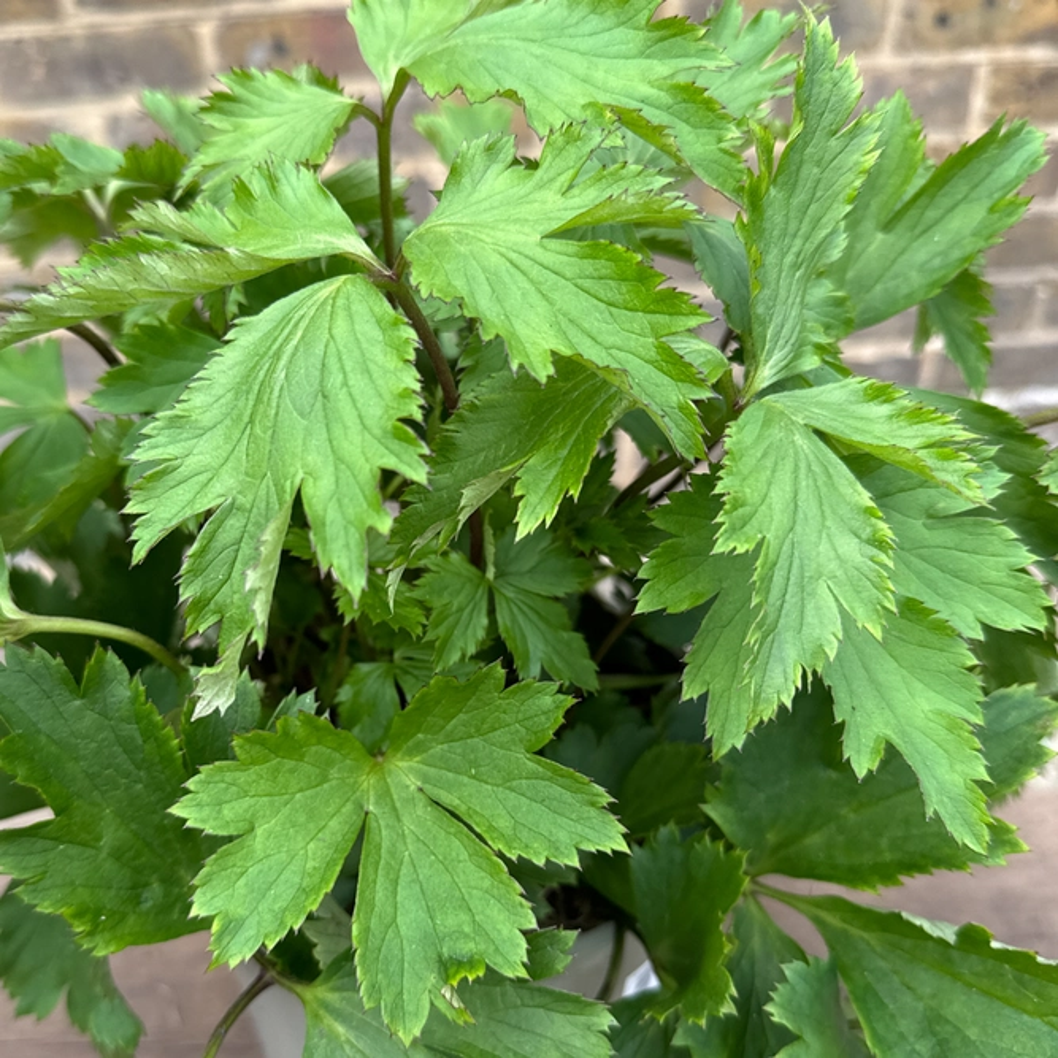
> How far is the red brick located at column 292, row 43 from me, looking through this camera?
1.29 m
